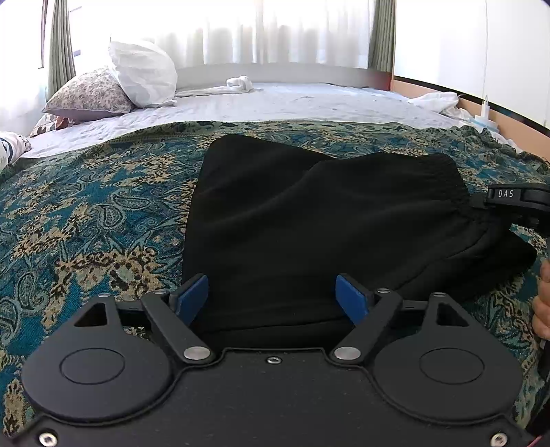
1. Camera-wise, the point at 229,155 or the point at 313,124, which is closer?
The point at 229,155 is nearer.
2. distance camera the point at 358,292
Answer in mm.
Its depth is about 107 millimeters.
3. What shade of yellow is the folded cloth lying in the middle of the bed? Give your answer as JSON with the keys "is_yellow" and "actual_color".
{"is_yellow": false, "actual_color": "black"}
4. What is the distance between the teal paisley blanket near 86,220 and the point at 313,124, measured point to point? Answer in mm.
My estimate is 491 millimeters.
5. Estimate depth: the teal paisley blanket near 86,220. Answer in mm.
It's about 230 millimeters away.
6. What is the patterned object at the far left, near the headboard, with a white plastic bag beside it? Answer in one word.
Pillow
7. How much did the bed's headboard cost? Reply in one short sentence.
I can't tell its price from the photo.
